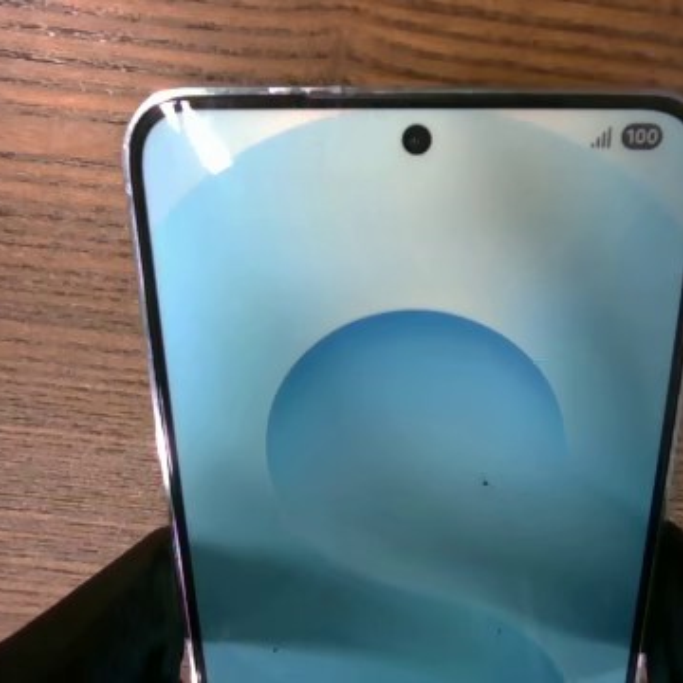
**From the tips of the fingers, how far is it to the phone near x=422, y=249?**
5.0 cm from the fingertips.

